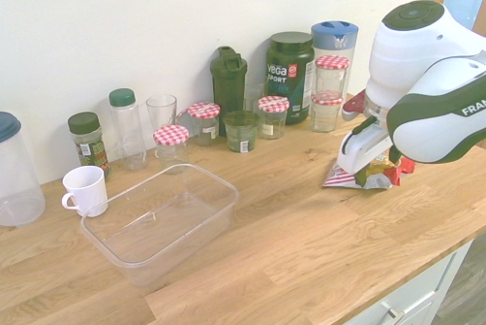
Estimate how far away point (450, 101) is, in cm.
40.8
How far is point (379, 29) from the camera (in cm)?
50.6
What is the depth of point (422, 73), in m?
0.509
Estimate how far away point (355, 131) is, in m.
0.596
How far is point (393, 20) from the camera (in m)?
0.486
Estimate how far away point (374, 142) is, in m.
0.619
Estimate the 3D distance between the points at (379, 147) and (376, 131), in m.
0.046
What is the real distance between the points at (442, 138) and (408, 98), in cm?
6.3
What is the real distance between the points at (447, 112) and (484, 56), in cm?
10.7
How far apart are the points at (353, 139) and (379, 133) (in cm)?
4.5
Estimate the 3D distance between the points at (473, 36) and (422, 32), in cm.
6.1
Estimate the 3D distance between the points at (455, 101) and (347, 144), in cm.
20.6
